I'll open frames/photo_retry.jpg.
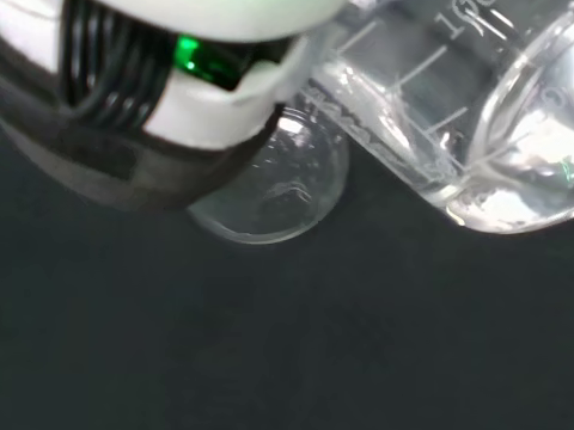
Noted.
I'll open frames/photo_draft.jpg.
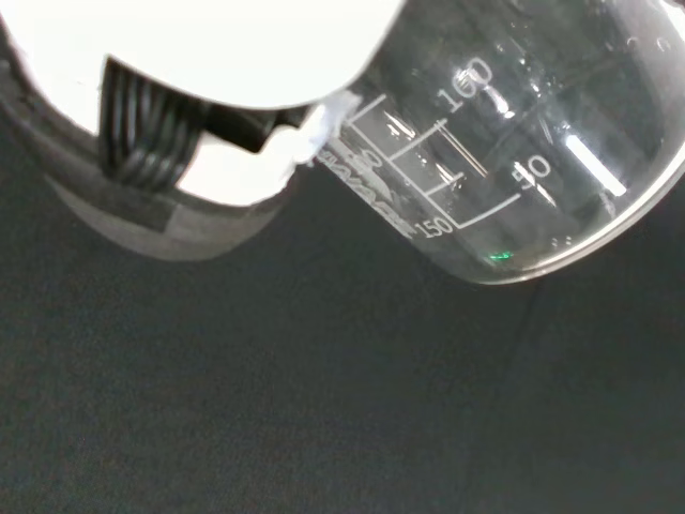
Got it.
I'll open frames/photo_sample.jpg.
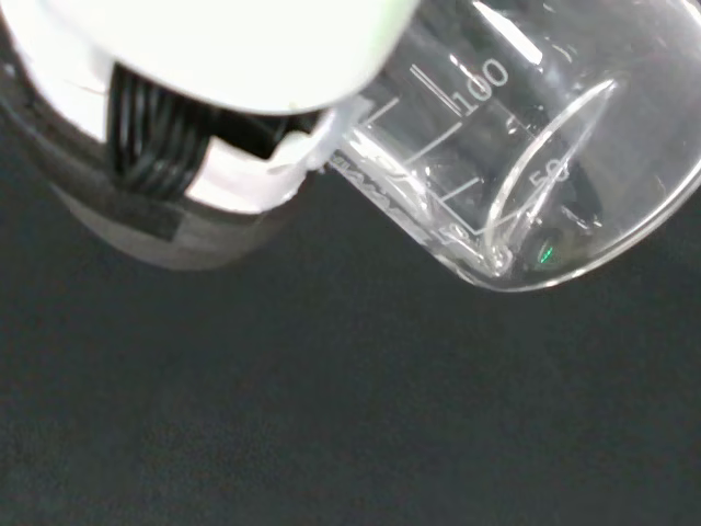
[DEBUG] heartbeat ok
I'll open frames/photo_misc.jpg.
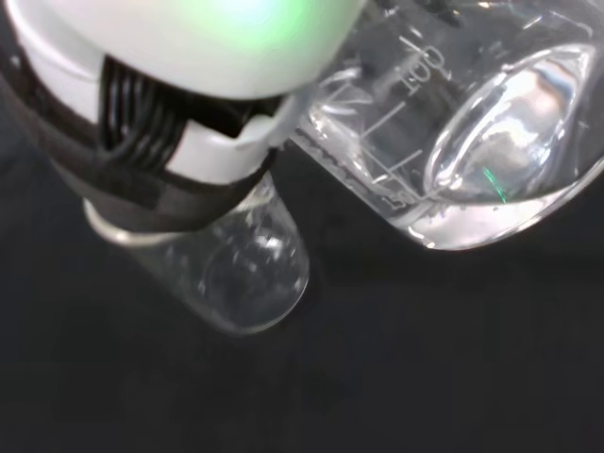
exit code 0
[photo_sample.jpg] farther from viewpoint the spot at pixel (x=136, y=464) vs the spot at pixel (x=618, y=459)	The spot at pixel (x=618, y=459).
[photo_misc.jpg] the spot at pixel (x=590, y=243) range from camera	26 cm.
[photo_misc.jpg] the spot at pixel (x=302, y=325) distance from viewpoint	28 cm.
